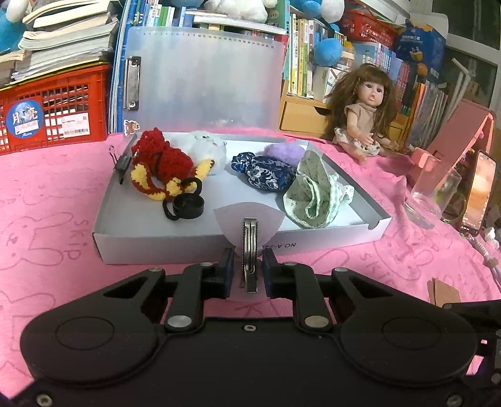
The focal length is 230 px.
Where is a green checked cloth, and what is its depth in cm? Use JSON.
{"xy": [316, 194], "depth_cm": 23.7}
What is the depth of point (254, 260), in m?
0.14
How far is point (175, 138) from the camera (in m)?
0.32
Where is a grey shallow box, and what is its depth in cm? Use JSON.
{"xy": [157, 247], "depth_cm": 16.8}
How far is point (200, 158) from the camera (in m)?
0.29
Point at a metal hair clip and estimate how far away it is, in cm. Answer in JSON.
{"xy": [250, 247], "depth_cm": 14.3}
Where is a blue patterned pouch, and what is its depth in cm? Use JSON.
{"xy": [266, 174], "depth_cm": 27.5}
